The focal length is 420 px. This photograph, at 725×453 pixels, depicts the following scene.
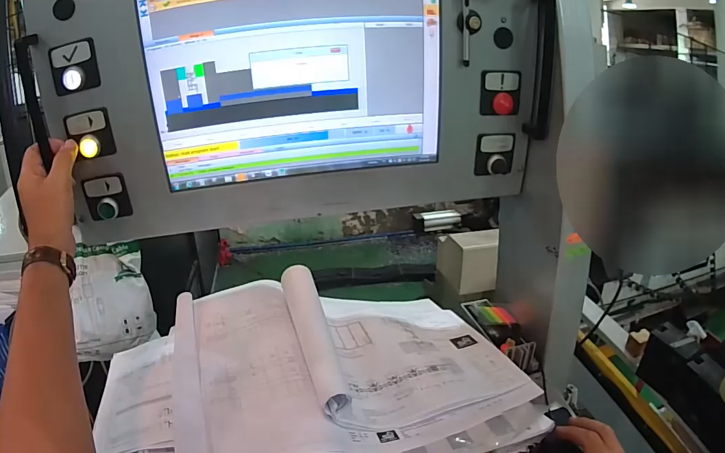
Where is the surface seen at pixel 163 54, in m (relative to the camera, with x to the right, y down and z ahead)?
(-0.213, -0.193, 0.401)

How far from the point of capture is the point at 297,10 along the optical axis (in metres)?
0.42

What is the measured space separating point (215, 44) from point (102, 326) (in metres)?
0.54

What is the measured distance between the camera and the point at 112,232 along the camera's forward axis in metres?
0.48

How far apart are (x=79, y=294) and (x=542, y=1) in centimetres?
85.7

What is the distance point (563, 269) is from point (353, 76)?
0.36 metres

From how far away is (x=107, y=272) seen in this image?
0.66 metres

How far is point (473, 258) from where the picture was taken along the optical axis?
1.56 m

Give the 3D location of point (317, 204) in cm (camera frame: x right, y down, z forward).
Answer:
(-5.6, -2.8, 52.7)

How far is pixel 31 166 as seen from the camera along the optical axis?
0.35m

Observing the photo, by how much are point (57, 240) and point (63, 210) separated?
3.1 centimetres

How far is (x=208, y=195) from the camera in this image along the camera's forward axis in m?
0.52

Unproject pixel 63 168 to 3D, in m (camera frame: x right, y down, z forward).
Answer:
(-0.307, -0.065, 0.356)

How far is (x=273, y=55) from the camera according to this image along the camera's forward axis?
1.426 feet

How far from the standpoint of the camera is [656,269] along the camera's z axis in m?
2.19

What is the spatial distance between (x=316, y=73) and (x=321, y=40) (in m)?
0.04

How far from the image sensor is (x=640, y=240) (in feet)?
7.27

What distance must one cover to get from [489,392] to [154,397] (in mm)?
420
